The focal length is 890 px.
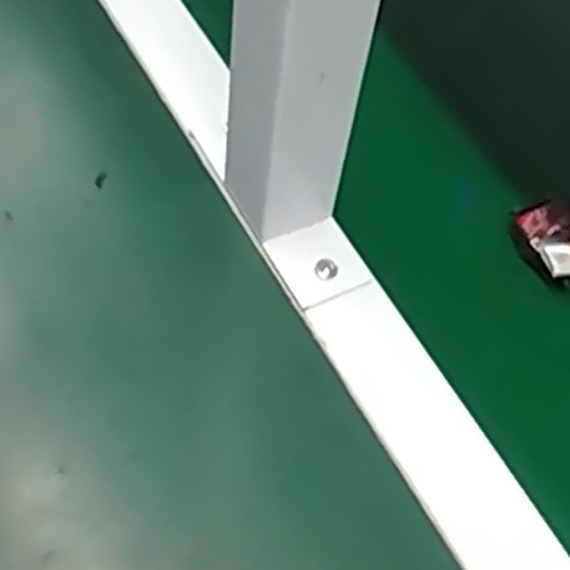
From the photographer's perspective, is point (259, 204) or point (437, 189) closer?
point (259, 204)

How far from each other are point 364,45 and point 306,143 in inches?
2.01

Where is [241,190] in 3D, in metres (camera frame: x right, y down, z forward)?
(-0.020, -0.044, 0.411)

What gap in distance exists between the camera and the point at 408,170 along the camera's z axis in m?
0.439

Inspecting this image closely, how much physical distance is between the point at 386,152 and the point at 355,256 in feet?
0.194

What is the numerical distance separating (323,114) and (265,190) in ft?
0.143

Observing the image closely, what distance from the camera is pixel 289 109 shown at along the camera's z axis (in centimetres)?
34.8

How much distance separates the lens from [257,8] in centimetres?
32.2

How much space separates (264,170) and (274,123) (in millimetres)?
28

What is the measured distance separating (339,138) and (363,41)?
0.180 feet

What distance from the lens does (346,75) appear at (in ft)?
1.139

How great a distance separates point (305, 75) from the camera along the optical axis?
13.24 inches

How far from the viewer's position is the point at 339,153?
390 millimetres

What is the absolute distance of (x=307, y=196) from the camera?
40.3 cm

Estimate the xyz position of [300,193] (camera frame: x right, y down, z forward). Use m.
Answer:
(0.007, -0.041, 0.399)

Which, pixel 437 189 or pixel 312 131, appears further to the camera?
pixel 437 189

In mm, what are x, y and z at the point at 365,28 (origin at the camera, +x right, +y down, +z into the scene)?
(30, -95, 330)

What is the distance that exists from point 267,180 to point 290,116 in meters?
0.036

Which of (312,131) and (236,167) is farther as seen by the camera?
(236,167)

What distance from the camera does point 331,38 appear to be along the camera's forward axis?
325 mm

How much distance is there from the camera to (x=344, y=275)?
410mm
